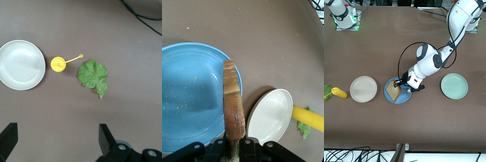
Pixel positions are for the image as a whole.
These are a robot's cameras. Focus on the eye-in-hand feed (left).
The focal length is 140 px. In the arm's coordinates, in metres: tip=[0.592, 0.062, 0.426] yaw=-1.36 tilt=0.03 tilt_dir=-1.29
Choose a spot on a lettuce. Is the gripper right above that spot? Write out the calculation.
Lettuce: at (93, 76)
Where the gripper would land: (61, 78)
Offset right in the picture ≈ 0.134 m
Offset up in the picture ≈ 0.012 m
Picture right, in the arm's axes = (cos(yaw), sin(yaw)) = (cos(-1.36), sin(-1.36)) = (0.209, -0.978)
Picture up, in the arm's axes = (-sin(yaw), cos(yaw)) = (0.978, 0.209)
Move = offset right × picture right + offset up × picture up = 0.134 × (0.209, -0.978) + 0.012 × (0.978, 0.209) = (0.040, -0.129) m
New position = tip + move = (0.592, 0.062) + (0.040, -0.129) = (0.632, -0.067) m
Length of the move = √(0.040² + (-0.129)²) = 0.135 m
Lined up (within 0.02 m)? 0.135 ≥ 0.02, so no
